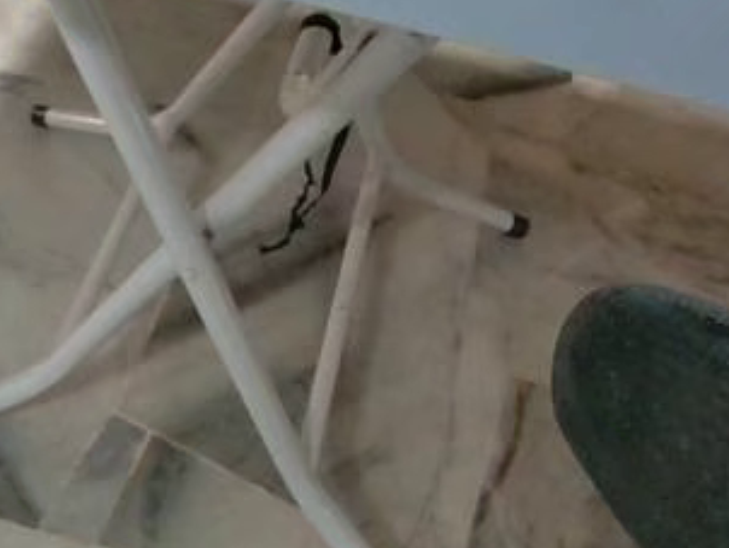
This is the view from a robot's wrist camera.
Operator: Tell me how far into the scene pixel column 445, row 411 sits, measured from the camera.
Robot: 39.9 inches
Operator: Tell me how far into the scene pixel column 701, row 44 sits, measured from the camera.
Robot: 8.6 inches
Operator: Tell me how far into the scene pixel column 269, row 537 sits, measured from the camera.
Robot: 35.1 inches
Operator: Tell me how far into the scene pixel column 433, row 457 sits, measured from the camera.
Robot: 38.5 inches
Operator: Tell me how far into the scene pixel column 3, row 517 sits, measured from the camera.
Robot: 33.3 inches
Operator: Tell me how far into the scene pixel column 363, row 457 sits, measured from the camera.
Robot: 38.0 inches
